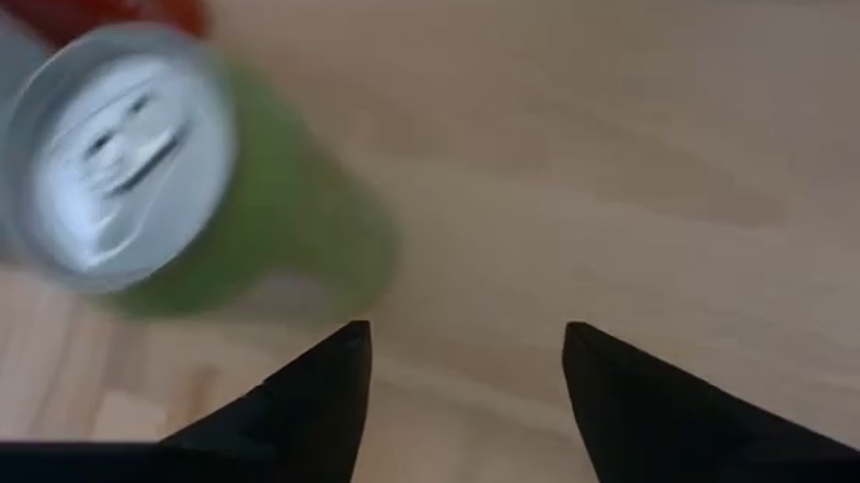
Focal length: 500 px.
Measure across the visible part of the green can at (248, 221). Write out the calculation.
Physical span ~ 13.3 cm
Opposite edges: (15, 105), (383, 288)
Apparent span = sqrt((383 - 15)**2 + (288 - 105)**2) = 411 px
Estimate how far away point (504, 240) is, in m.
0.203
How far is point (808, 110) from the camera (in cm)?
19.1
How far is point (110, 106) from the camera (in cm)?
9.8
